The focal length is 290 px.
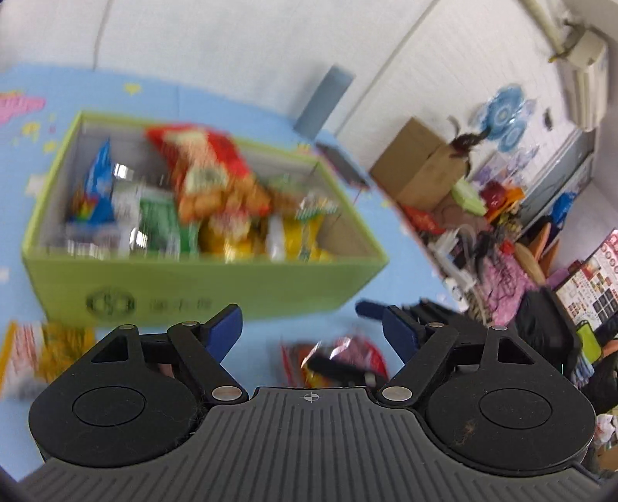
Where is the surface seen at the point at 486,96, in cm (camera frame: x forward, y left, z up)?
(85.2, -69.2, 60.0)

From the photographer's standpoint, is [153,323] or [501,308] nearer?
[153,323]

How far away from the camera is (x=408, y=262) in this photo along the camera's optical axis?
1.637 ft

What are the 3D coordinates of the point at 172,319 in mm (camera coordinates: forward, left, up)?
(194, 101, -52)

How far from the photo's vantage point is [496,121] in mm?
990

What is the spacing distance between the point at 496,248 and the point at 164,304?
1473 mm

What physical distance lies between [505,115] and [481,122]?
18.2 centimetres

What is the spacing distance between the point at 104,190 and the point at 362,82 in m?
0.716

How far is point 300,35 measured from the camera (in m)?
0.520

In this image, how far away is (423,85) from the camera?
742mm

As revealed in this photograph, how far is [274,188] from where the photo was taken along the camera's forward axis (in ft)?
0.834

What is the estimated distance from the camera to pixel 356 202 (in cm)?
54.9

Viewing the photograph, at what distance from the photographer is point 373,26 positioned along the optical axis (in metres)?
0.542

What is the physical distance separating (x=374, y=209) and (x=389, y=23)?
0.499 m

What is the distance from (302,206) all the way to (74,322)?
0.209m

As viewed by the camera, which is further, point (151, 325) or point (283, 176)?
point (283, 176)

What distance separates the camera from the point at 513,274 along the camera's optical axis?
1.330 meters

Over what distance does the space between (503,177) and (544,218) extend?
157.8 centimetres

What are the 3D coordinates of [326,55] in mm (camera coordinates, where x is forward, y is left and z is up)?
(583, -40, 472)

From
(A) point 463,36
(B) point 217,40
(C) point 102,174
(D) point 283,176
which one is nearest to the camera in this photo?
(C) point 102,174

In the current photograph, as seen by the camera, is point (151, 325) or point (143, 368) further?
point (151, 325)

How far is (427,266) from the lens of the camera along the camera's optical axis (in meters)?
0.532

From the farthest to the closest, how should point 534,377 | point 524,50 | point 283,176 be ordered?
point 524,50 → point 283,176 → point 534,377
